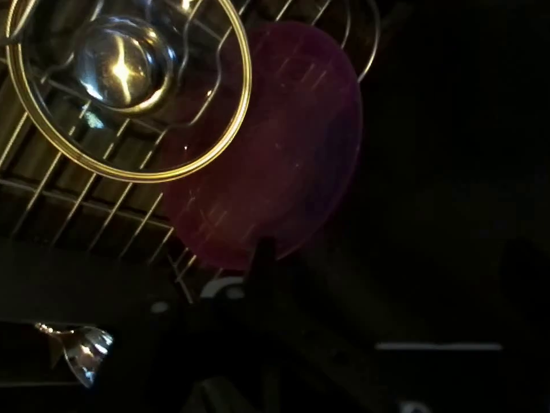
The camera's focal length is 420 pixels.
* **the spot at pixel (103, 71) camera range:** 0.26 meters
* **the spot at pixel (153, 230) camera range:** 0.42 meters
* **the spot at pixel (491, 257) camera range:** 0.29 meters
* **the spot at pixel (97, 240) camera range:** 0.40 meters
